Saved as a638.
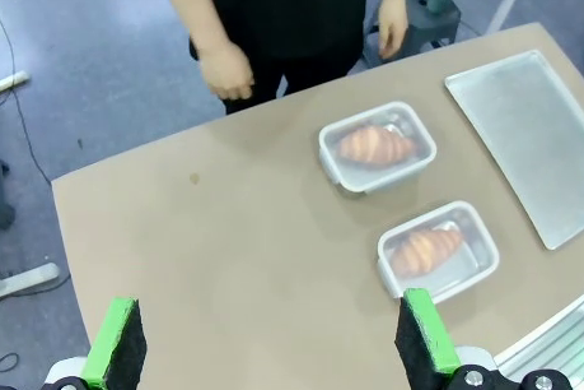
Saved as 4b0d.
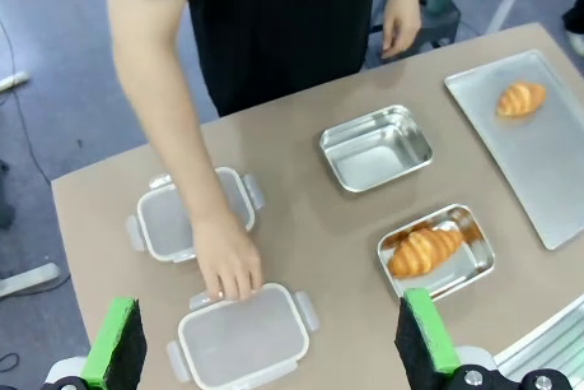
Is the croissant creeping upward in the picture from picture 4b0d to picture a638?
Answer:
yes
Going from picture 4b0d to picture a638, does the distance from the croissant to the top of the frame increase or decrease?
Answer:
decrease
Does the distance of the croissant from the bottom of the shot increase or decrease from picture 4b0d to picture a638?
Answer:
increase
